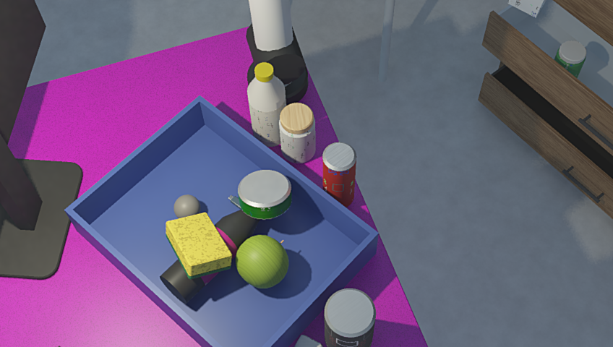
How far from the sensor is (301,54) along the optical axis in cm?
138.5

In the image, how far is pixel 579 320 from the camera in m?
2.227

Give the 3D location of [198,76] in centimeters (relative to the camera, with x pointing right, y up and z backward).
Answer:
(-20.2, 18.2, -151.9)

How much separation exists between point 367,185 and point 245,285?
3.939 ft

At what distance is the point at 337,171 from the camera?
1.258 meters

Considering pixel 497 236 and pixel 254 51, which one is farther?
pixel 497 236

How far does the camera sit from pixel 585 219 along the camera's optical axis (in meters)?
2.384

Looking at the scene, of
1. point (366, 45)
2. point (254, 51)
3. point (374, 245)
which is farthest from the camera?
point (366, 45)

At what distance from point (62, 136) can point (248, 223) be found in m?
0.404

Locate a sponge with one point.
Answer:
[198, 245]

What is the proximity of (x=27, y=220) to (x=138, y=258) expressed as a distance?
0.621 ft

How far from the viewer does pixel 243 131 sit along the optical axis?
1.364 metres

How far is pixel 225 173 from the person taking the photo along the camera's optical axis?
1.407 m

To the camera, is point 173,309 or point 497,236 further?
point 497,236

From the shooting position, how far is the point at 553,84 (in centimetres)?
213.8

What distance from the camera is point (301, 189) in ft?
4.405

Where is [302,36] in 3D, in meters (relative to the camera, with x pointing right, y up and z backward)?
(-0.014, 0.465, -2.759)

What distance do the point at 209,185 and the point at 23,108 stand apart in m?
0.392
